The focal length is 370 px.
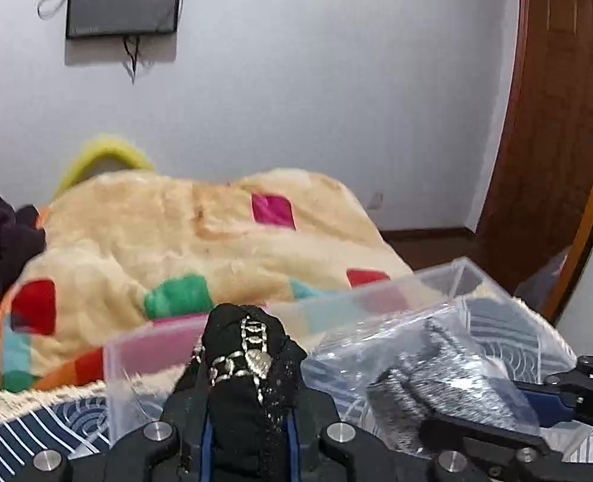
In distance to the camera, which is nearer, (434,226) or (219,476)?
(219,476)

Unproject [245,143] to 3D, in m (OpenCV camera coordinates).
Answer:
(-0.203, -0.409, 1.474)

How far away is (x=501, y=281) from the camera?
1.88 meters

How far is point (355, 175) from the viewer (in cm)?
178.9

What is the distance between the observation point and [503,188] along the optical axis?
6.633 ft

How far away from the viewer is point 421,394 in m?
0.14

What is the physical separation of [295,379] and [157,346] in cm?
10.5

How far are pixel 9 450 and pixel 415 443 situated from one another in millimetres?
243

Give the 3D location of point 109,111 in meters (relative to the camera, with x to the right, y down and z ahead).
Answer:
(-0.677, -0.499, 1.176)

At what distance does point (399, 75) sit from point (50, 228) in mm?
1637

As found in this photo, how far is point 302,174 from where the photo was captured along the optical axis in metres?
0.84

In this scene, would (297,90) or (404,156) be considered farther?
(404,156)

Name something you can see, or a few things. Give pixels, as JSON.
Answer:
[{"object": "clear plastic bin", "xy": [157, 350]}, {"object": "wooden door", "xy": [561, 83]}]

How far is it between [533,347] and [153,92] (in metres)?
1.37

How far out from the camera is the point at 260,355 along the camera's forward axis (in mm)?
108

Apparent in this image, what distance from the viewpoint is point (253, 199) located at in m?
0.71

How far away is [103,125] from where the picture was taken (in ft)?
3.89
